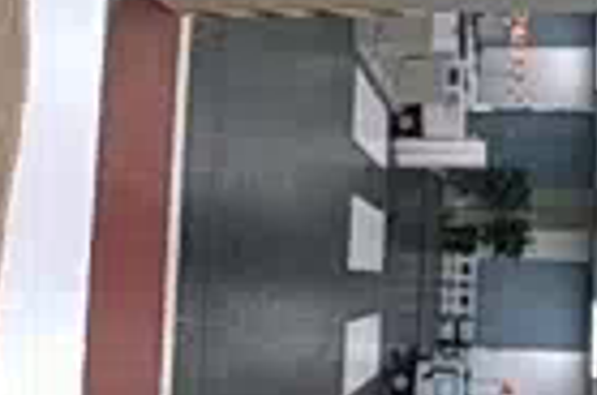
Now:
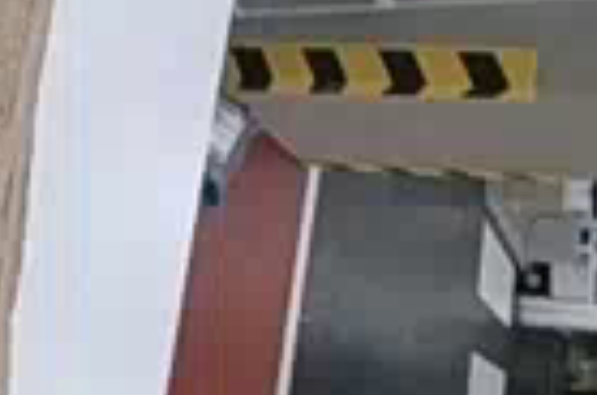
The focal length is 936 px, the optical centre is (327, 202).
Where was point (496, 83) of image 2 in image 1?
out of view
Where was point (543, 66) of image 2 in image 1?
out of view
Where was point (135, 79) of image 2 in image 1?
out of view
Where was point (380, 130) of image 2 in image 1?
out of view
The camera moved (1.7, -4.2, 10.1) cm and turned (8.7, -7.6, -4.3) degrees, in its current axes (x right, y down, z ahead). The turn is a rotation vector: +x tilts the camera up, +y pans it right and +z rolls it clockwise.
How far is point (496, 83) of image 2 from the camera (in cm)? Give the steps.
In image 1: out of view, so can't triangulate
Depth ≈ 208.7 cm
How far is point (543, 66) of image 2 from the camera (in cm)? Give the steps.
In image 1: out of view, so can't triangulate
Depth ≈ 204.7 cm
